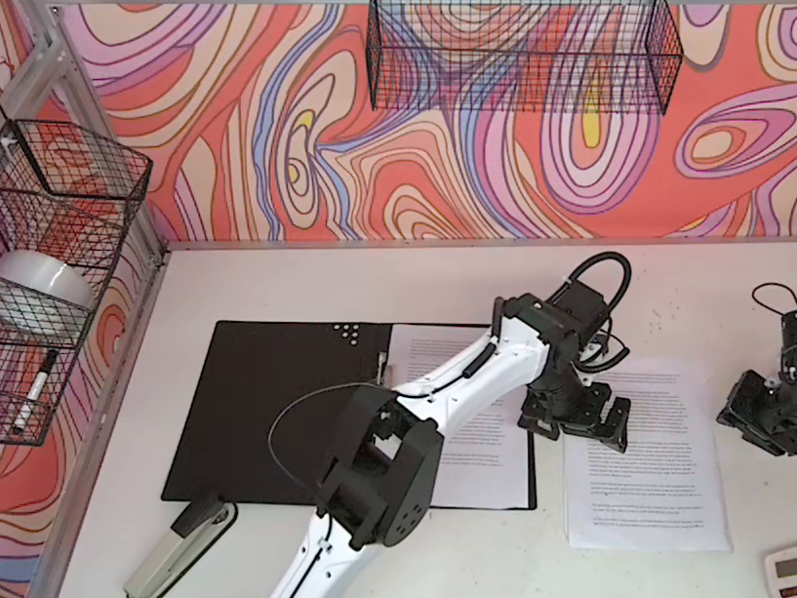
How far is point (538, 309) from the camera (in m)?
0.779
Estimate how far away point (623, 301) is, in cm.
92.5
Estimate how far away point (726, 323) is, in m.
1.130
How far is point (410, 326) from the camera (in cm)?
112.1
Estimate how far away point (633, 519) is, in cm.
92.2
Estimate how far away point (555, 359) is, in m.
0.770
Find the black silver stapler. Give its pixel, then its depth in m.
(170, 563), 0.846 m
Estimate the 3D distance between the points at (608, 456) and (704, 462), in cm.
13.3
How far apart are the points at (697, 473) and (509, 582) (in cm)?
29.7
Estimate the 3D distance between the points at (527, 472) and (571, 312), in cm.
24.6
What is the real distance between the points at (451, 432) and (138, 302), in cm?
80.8
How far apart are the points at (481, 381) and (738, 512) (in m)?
0.466
